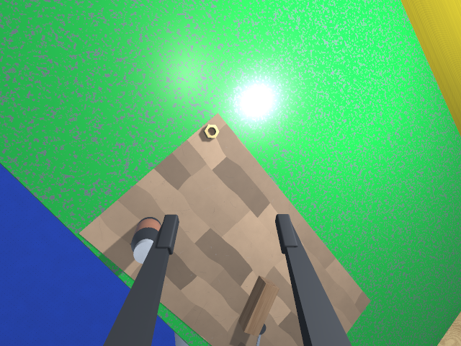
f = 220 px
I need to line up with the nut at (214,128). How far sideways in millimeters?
26 millimetres to the left.
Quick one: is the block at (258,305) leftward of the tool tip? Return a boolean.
False
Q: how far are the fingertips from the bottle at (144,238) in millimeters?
224 millimetres.
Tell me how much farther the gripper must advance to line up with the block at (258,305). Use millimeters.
89 millimetres.
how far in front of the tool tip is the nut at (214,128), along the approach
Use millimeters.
304 millimetres.
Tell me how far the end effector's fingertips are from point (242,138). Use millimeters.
343 millimetres.
